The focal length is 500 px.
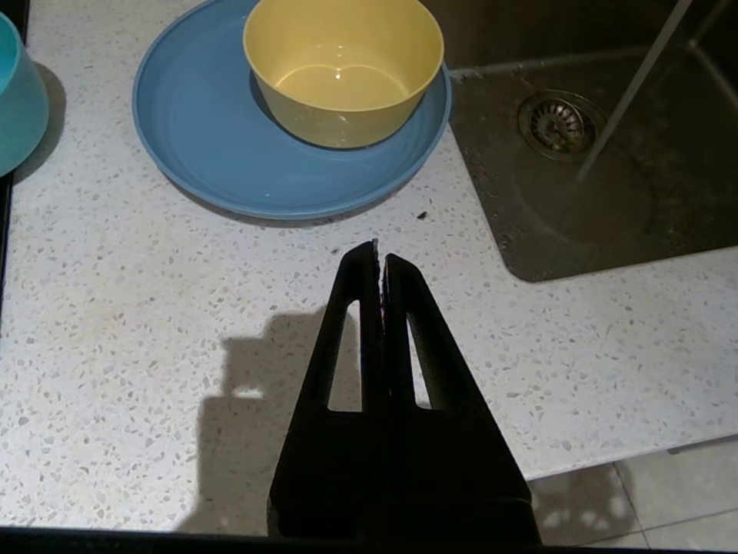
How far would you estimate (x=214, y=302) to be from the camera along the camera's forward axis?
272 millimetres

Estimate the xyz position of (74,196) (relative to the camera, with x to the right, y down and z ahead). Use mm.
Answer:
(-180, -49, 290)

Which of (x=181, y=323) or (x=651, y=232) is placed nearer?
(x=181, y=323)

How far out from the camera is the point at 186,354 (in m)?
0.26

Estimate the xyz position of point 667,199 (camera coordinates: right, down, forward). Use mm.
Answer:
(349, -91, 613)

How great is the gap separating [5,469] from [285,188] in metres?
0.21

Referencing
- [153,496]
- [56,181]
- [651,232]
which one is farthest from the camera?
[651,232]

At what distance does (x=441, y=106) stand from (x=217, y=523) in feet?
0.88

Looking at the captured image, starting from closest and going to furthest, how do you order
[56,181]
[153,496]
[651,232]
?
[153,496] < [56,181] < [651,232]

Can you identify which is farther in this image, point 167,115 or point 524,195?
point 524,195

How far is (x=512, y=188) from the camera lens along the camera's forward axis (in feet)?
1.97

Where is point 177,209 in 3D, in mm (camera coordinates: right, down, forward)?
(-116, -41, 293)

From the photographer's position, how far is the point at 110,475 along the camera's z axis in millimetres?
230

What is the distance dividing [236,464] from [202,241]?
0.415ft

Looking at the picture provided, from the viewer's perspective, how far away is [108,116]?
31.7 cm

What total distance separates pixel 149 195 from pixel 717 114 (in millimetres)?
720

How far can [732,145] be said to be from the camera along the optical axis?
0.66 meters

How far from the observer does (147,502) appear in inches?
8.92

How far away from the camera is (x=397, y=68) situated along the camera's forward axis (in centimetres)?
34.2

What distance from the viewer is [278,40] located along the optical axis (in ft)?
1.07

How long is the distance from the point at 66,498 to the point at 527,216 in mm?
516

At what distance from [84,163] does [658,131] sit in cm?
66.3

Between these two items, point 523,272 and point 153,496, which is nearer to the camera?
point 153,496
